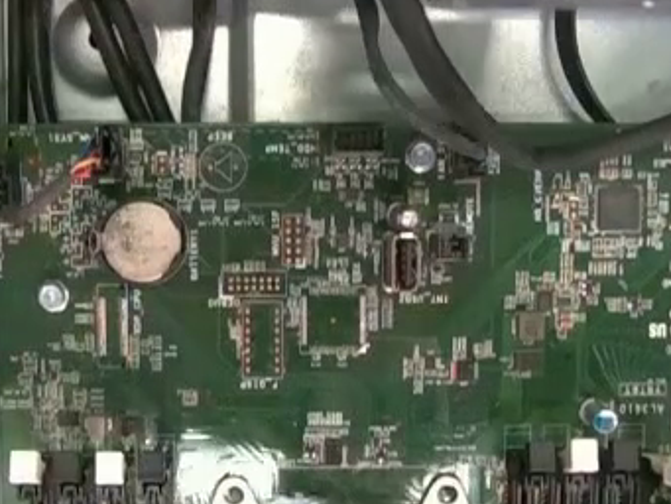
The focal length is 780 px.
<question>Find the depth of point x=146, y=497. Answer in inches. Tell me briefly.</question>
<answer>The distance from the camera to point x=146, y=497 is 7.8 inches.</answer>
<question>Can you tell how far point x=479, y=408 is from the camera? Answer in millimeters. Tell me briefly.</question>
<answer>The z-distance from the camera to point x=479, y=408 is 207 millimeters.</answer>
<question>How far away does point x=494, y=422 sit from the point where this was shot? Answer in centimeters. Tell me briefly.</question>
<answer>Measured from the camera, point x=494, y=422 is 20.7 centimeters away.</answer>
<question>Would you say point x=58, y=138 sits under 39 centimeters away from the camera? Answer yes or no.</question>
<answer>yes</answer>
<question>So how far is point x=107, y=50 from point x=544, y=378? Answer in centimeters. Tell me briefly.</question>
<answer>Point x=107, y=50 and point x=544, y=378 sit about 14.4 centimeters from each other.</answer>
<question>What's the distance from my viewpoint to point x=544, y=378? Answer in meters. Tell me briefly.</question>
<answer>In this image, the depth of point x=544, y=378 is roughly 0.208 meters.</answer>
